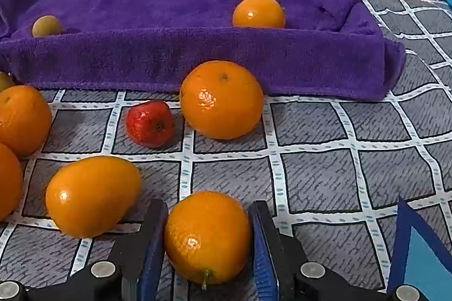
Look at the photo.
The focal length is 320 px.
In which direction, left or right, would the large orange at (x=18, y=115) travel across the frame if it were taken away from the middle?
left
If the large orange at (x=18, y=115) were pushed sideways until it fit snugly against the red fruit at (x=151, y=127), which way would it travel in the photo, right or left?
right
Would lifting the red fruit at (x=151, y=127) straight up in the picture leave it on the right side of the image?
no
